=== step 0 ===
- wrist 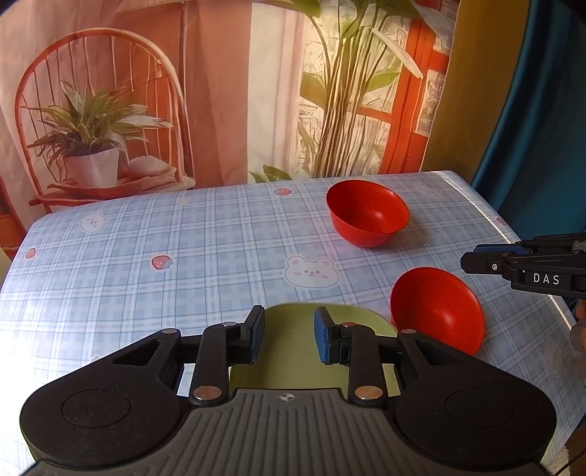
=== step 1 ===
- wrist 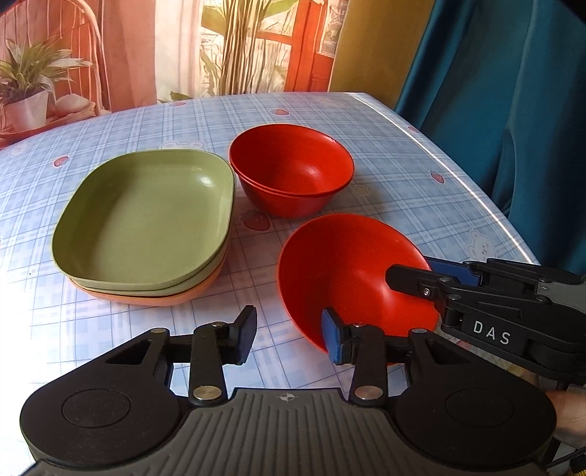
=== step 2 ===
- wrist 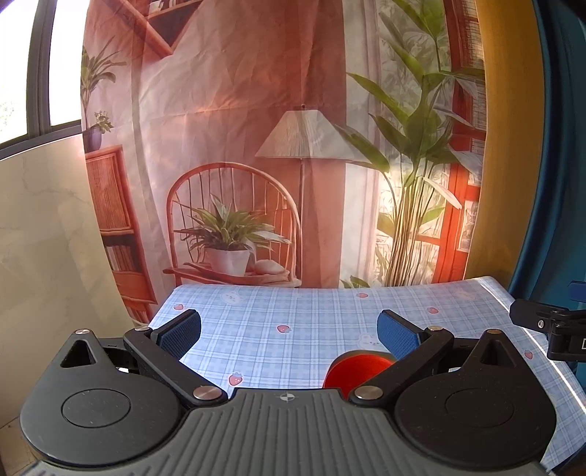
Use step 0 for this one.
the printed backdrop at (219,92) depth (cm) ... 38
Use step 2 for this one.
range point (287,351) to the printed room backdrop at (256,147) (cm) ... 47
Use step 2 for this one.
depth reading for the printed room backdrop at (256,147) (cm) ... 64
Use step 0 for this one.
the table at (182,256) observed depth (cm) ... 31
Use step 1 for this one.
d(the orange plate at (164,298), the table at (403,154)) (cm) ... 35
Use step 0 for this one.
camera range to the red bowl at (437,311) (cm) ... 26
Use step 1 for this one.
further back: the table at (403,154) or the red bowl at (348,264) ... table
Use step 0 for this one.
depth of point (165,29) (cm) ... 28
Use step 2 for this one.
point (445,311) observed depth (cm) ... 54
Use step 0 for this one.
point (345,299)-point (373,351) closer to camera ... point (373,351)
